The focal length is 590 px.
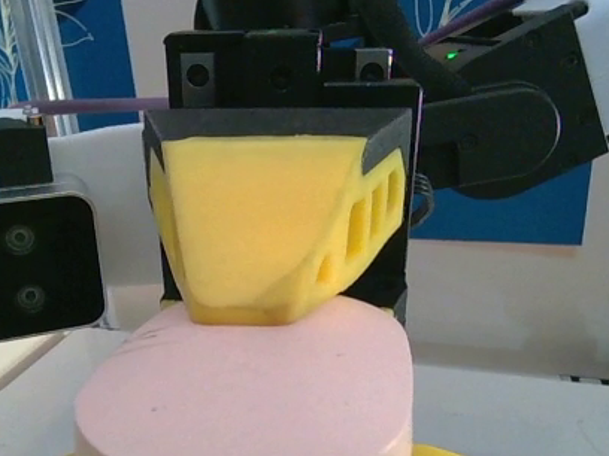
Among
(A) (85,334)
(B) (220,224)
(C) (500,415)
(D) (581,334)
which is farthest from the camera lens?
(A) (85,334)

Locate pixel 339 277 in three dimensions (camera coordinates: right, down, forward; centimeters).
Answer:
(0.6, 0.8, 9.8)

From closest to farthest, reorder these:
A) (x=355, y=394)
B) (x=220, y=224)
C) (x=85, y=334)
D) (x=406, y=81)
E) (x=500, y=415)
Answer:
(x=355, y=394), (x=220, y=224), (x=406, y=81), (x=500, y=415), (x=85, y=334)

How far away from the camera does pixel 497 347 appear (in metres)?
0.736

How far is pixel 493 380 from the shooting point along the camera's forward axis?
2.132 ft

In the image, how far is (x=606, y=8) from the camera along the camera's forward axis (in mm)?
222

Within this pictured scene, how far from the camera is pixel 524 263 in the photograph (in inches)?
27.24

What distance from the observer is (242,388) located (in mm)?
69

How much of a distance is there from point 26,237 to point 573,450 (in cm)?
54.4

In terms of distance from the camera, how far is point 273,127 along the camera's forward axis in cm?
10.9

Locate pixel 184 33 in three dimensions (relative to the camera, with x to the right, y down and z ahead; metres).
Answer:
(-0.031, -0.050, 0.152)

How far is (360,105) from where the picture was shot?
0.479 feet

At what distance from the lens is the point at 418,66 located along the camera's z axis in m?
0.209

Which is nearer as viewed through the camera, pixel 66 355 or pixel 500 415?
pixel 500 415

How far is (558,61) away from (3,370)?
0.719 metres

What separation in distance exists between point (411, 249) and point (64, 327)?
1.952 feet

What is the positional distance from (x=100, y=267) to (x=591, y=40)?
18.9cm

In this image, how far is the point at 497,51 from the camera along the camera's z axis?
22.3 centimetres

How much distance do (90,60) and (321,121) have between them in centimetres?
72.4

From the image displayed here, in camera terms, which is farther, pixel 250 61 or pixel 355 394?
pixel 250 61

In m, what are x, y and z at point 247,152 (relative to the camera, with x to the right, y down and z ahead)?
(-0.010, -0.012, 0.097)

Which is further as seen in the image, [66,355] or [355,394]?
[66,355]

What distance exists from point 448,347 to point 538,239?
0.176m
